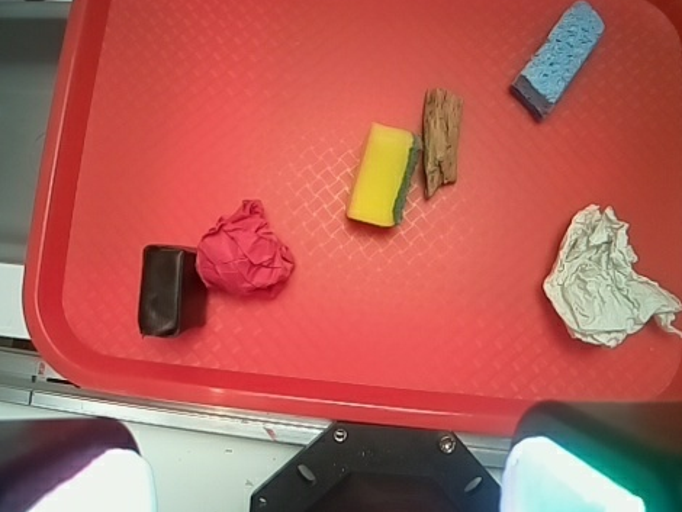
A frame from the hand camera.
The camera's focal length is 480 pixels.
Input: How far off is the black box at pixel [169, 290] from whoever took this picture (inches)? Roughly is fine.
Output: I'd say 9 inches.
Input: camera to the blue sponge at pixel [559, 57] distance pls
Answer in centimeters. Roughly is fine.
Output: The camera is 28 centimeters from the blue sponge at pixel [559, 57].
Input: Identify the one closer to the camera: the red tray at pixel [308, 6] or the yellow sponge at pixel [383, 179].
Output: Looks like the yellow sponge.
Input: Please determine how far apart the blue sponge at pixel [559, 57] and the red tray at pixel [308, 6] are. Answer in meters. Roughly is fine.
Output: 0.16 meters or so.
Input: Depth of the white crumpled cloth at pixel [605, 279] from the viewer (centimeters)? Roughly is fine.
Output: About 26 centimeters.
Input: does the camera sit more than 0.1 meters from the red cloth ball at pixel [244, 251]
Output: Yep
